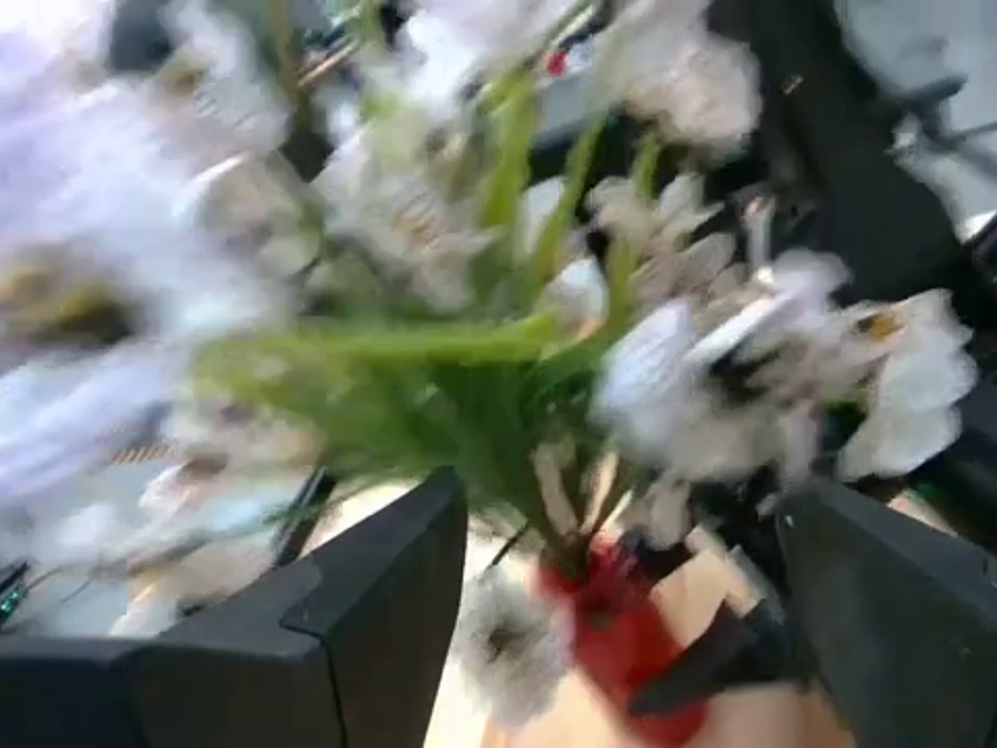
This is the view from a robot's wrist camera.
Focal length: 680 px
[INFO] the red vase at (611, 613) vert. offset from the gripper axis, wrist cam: down: 5.3 inches
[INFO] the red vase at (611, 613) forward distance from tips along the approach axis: 5.4 inches
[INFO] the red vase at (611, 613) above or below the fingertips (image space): below
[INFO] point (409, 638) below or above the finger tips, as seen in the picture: below
